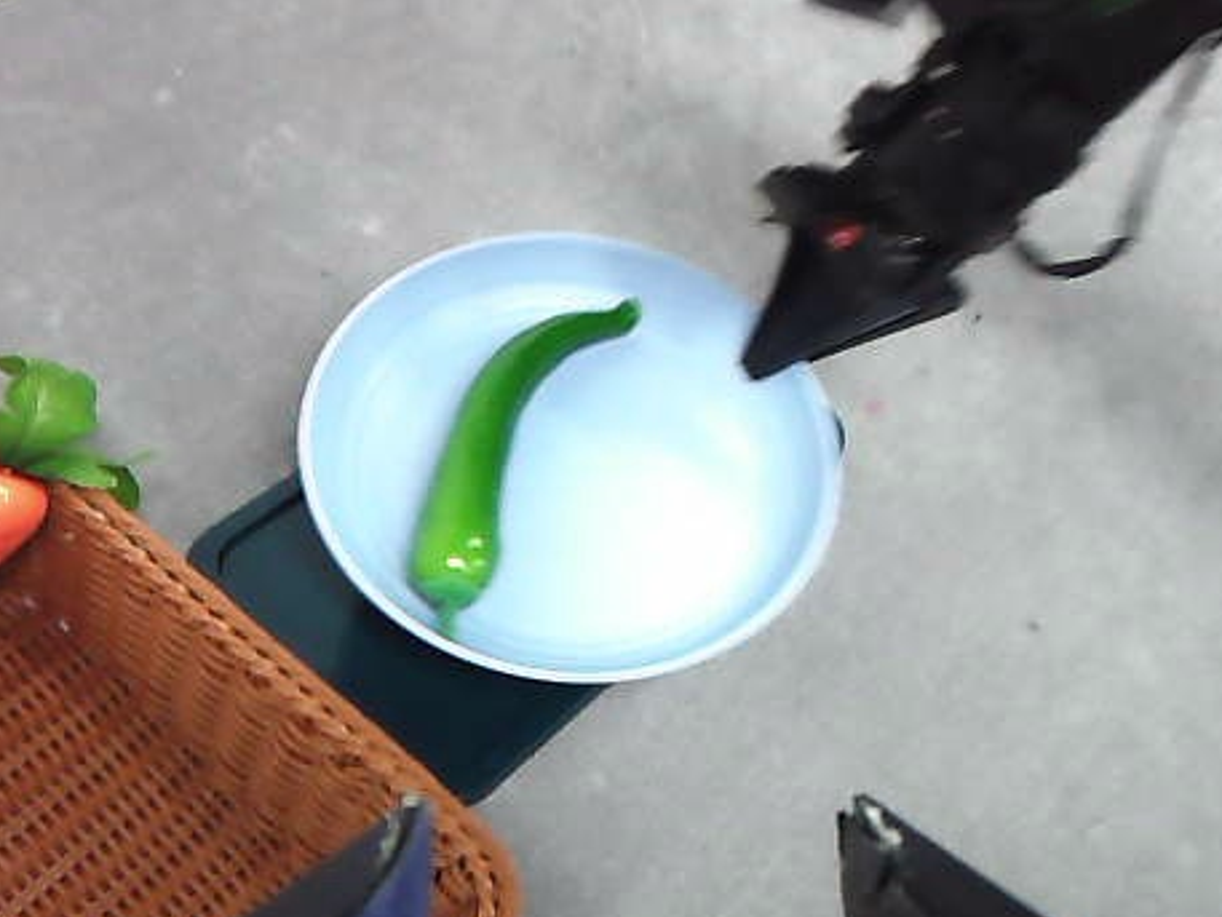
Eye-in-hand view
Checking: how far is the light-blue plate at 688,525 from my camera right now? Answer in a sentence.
The light-blue plate at 688,525 sits 52.3 cm from the camera.
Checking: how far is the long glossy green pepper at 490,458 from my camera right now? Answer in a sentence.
The long glossy green pepper at 490,458 sits 49.2 cm from the camera.
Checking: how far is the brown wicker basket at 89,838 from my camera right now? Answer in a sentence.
The brown wicker basket at 89,838 sits 41.9 cm from the camera.
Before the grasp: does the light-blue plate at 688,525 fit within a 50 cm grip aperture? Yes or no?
Yes
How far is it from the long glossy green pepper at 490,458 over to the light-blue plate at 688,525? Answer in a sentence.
The 3D distance between the long glossy green pepper at 490,458 and the light-blue plate at 688,525 comes to 9.1 cm.
